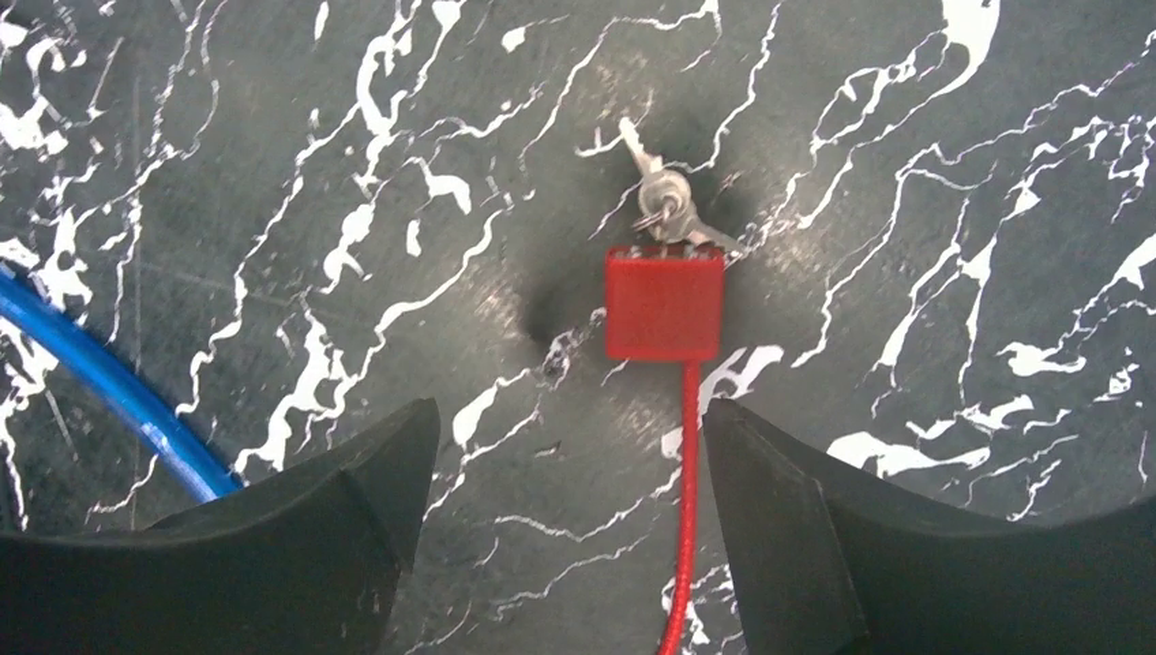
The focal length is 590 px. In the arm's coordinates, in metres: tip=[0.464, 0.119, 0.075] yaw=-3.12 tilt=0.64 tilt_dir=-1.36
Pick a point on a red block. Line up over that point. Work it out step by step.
Red block: at (664, 279)
Spot straight below the gripper: (573, 352)
Offset right in the image ~ 0.029 m
Offset up in the image ~ 0.027 m
Image right, in the arm's axes = (cos(yaw), sin(yaw)) = (cos(-3.12), sin(-3.12)) = (-1.000, -0.022)
Image up, in the arm's axes = (-sin(yaw), cos(yaw)) = (0.022, -1.000)
Move = offset right * image right + offset up * image up = 0.029 * (-1.000, -0.022) + 0.027 * (0.022, -1.000) = (-0.028, -0.028) m
Goal = tip + move = (0.464, 0.119) + (-0.028, -0.028) = (0.436, 0.091) m
Length of the move = sqrt((-0.028)**2 + (-0.028)**2) = 0.040 m
Already lined up (within 0.02 m)? 0.040 >= 0.02, so no
